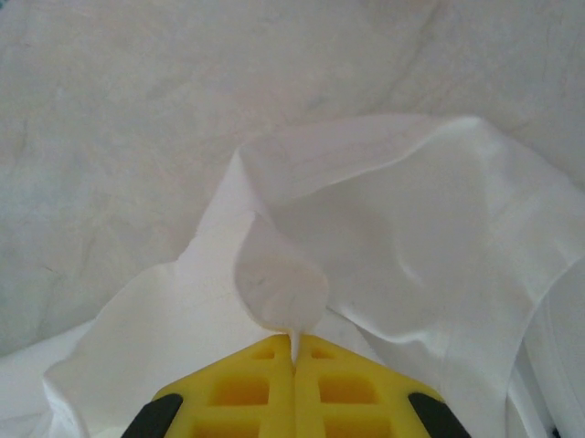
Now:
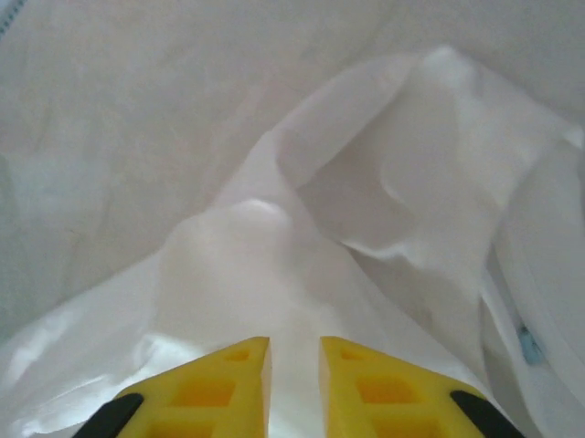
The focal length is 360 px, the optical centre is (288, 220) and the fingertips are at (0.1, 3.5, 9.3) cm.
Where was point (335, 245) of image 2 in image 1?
[340, 320]
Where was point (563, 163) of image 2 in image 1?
out of view
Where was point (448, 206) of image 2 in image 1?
[473, 294]
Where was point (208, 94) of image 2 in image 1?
[202, 137]
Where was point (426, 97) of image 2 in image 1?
[450, 166]
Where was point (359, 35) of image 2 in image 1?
[373, 88]
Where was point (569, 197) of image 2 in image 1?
out of view
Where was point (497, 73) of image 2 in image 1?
[536, 154]
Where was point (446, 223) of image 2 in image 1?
[471, 311]
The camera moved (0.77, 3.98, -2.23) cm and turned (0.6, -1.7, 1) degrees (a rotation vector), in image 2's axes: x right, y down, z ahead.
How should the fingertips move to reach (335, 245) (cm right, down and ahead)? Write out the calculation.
In image 1: (340, 320)
Lens distortion: small
Corrected for the turn = (340, 320) rotated by (-0.6, 1.7, -1) degrees = (353, 324)
Shift in y = 324 - 245 = 79 px
Pixels from centre = 324 - 220 = 104 px
Depth = (focal length × move down - pixels from centre × move ahead) / shift = (360 × 3.98 - 104 × (-2.23)) / 79 = (1432.8 - (-231.92)) / 79 = 1664.72 / 79 = 21.1 cm
Right of the camera = (x - centre x) × depth / focal length = (335 - 288) × 21.1 / 360 = 2.8 cm
Down from the camera = (y - centre y) × depth / focal length = (245 - 220) × 21.1 / 360 = 1.5 cm
From the fingertips = (right, down, depth) - fingertips = (2.8, 1.5, 21.1) - (0.1, 3.5, 9.3) = (2.7, -2.0, 11.8) cm
Is that point where the fingertips would close? no
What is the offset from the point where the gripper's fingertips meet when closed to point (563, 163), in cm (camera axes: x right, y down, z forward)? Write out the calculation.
In image 1: out of view, so can't triangulate
Estimated depth ≈ 15.7 cm
Right of the camera ≈ 12.2 cm
Down from the camera ≈ -2.5 cm
From the fingertips = (right, down, depth) - fingertips = (12.2, -2.5, 15.7) - (0.1, 3.5, 9.3) = (12.1, -6.0, 6.4) cm
Is that point where the fingertips would close? no
